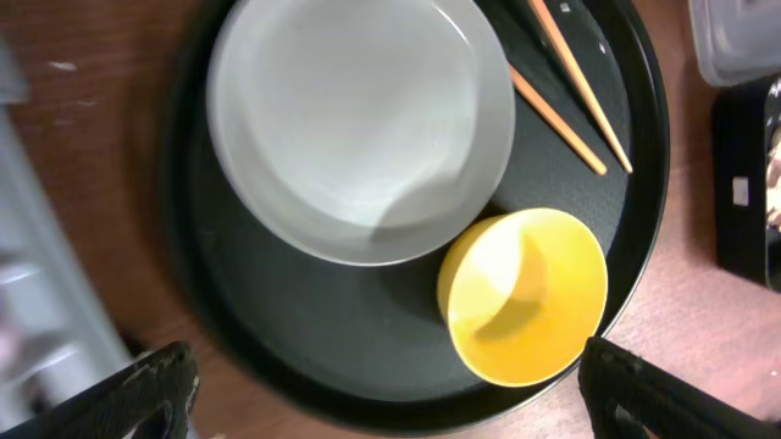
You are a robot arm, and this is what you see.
<question>How much do the fingers need to go left or right to get in line with the bowl at (361, 99)? [metres] Count right as positive.</question>
<answer>-0.018</answer>
<question>How far in front of the tool tip does the bowl at (361, 99) sit along the approach axis, ignoring sideways offset? [metres]</question>
<answer>0.190</answer>
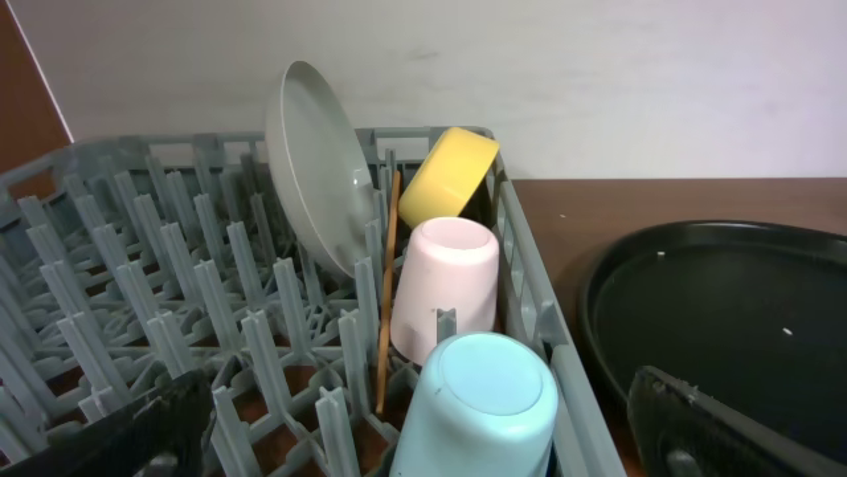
<question>How much do the fingers need to go left or right to get in line with the light blue cup at (481, 418)? [metres] Use signs: + is right.</question>
<answer>0.022</answer>
<question>How far in front of the tool tip does the light blue cup at (481, 418) sit along the approach axis, ignoring sideways offset? [metres]</question>
<answer>0.046</answer>
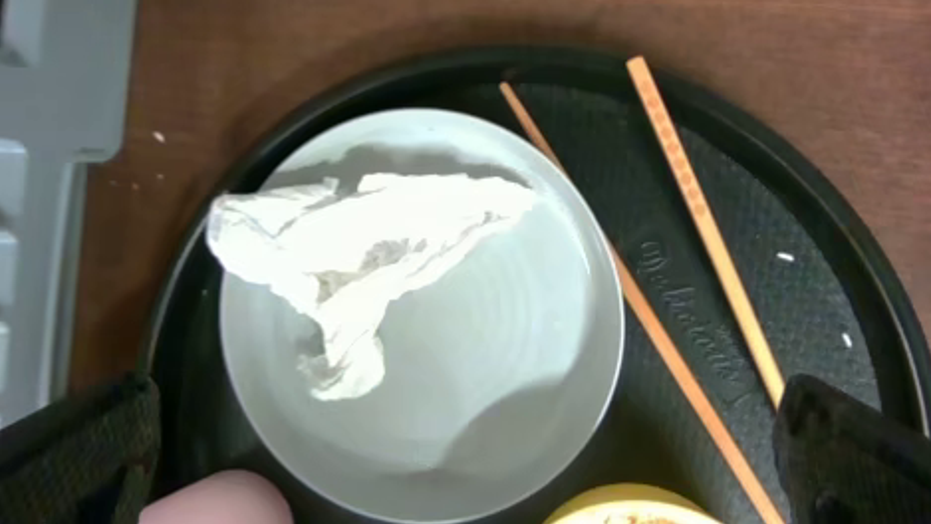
<question>How much do the fingers need to go left or right to get in line with the bowl at (425, 451)? [metres] Positive means right.</question>
<answer>-0.018</answer>
<question>How far in front of the tool tip does the bowl at (425, 451) sit along the approach axis, ignoring sideways offset? [metres]</question>
<answer>0.149</answer>
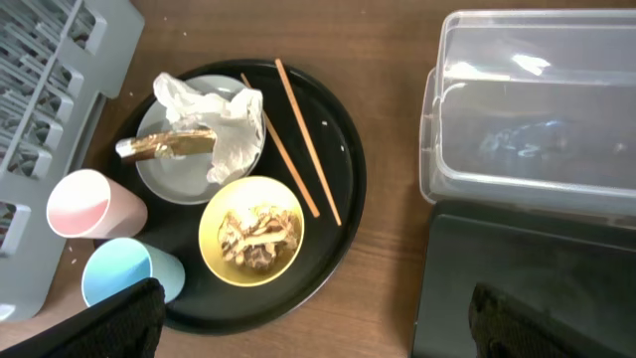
<question>How much do the fingers need to go left or right to get in line with the pink cup at (111, 219)? [metres] Use signs: + is right.</question>
<answer>-0.228</answer>
<question>How far in front of the tool tip does the pink cup at (111, 219) sit along the approach axis, ignoring sideways offset? [metres]</question>
<answer>0.233</answer>
